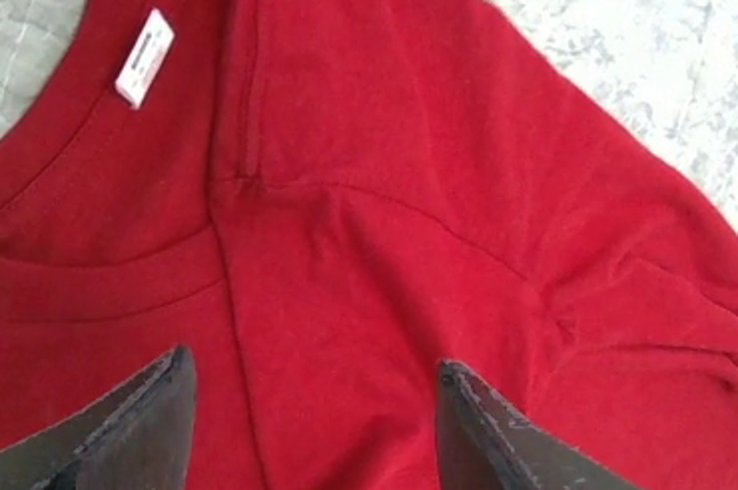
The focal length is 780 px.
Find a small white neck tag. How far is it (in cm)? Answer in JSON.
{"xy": [154, 42], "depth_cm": 24.5}
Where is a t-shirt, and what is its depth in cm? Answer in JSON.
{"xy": [354, 188], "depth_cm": 30.1}
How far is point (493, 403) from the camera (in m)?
0.117
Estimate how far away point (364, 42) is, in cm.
28.9
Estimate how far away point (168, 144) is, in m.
0.254
